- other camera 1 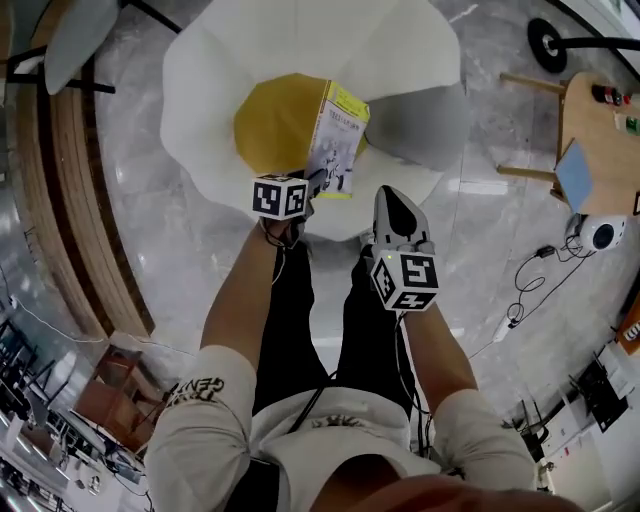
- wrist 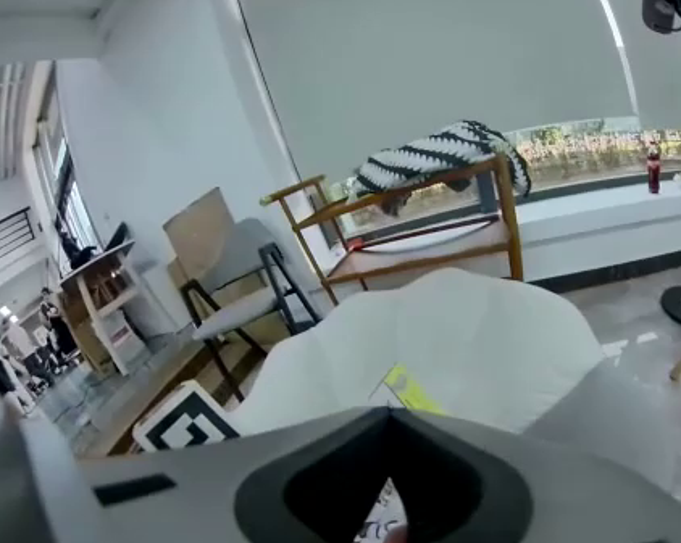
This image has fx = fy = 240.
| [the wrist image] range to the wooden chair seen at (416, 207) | 1.32 meters |
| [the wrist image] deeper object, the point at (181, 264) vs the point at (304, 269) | the point at (181, 264) |
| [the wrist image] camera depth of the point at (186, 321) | 1.87 meters |
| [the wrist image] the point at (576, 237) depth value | 0.76 meters |
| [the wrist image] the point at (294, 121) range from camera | 1.21 meters |
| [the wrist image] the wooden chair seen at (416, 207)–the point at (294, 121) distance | 0.80 meters |
